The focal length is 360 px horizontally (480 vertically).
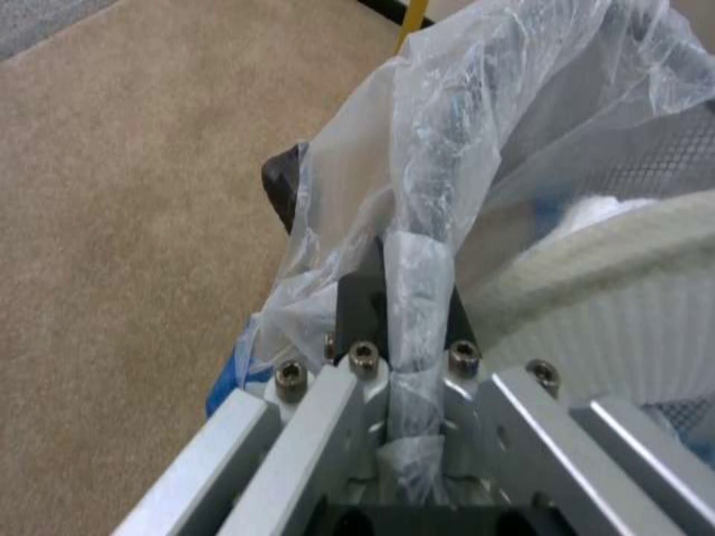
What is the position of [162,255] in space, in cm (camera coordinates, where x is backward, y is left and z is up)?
(-44.5, 23.9, 1.4)

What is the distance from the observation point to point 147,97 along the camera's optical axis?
57.5 centimetres

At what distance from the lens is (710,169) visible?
6.05 inches

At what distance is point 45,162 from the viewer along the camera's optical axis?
45.8cm

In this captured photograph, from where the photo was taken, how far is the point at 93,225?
0.436 m

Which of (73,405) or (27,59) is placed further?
(27,59)

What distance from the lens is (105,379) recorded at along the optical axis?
358 millimetres

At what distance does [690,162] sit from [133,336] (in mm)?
457

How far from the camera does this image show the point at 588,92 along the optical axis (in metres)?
0.140

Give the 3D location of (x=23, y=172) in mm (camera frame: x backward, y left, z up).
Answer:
(-442, 411, 91)

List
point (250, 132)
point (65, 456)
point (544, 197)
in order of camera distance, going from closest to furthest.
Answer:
point (544, 197) < point (65, 456) < point (250, 132)

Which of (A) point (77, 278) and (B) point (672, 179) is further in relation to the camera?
(A) point (77, 278)

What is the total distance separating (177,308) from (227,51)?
46.3 centimetres

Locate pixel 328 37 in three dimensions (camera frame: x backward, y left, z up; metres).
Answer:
(-0.873, 0.066, 0.422)

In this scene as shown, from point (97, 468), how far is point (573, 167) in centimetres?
40.2

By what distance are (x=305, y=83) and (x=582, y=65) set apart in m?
0.673

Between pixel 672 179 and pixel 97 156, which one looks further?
pixel 97 156

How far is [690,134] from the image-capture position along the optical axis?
0.486 ft

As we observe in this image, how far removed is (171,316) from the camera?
41.0 cm

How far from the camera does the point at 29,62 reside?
0.534m

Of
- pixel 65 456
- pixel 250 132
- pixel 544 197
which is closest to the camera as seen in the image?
pixel 544 197

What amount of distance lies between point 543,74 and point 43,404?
1.427 feet

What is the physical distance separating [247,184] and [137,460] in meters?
0.315
